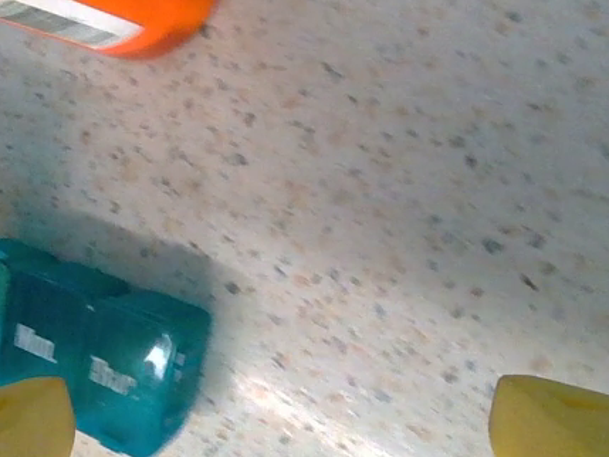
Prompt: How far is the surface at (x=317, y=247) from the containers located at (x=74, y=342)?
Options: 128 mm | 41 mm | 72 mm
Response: 72 mm

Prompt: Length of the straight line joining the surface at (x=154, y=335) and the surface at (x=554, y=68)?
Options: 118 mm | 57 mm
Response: 118 mm

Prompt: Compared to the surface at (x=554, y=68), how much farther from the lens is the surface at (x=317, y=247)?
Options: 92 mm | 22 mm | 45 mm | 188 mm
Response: 22 mm

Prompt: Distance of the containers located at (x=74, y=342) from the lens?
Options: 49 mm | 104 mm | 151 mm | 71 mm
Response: 151 mm

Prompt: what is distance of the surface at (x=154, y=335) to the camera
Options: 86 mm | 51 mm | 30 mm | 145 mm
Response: 145 mm

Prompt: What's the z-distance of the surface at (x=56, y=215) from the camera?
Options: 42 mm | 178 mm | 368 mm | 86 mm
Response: 178 mm

